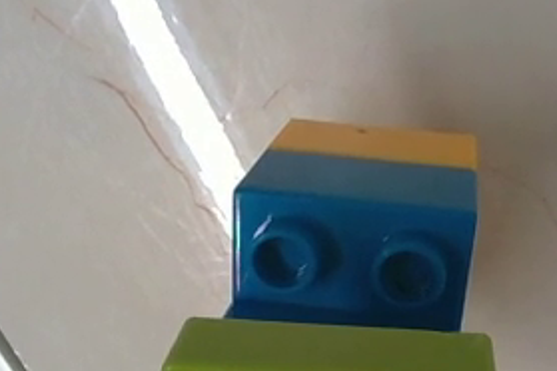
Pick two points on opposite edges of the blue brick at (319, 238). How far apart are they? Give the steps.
True size ≈ 3.1 cm
Edge pixels: (234, 233), (471, 247)
Apparent size = √((471 - 234)² + (247 - 233)²) = 237 px
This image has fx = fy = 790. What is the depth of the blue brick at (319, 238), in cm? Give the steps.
Distance = focal length × true size / apparent size = 790 × 3.1 / 237 = 10.3 cm
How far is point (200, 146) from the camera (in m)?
0.181
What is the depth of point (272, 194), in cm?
10.1
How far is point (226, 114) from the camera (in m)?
0.176
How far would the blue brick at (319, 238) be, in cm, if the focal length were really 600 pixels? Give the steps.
Distance = focal length × true size / apparent size = 600 × 3.1 / 237 = 7.8 cm
